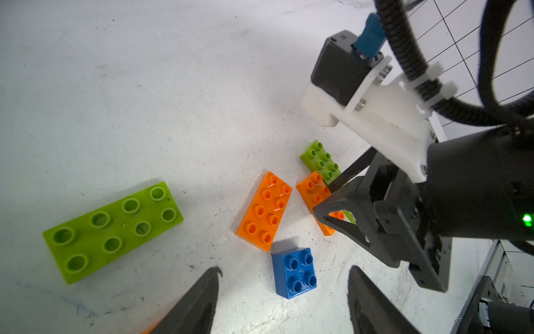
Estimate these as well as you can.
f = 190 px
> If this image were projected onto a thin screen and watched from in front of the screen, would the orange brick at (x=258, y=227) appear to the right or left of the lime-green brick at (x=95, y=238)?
right
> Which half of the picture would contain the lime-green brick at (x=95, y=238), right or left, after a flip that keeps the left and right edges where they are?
left
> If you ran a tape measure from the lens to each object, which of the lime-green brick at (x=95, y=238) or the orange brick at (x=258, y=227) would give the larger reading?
the orange brick
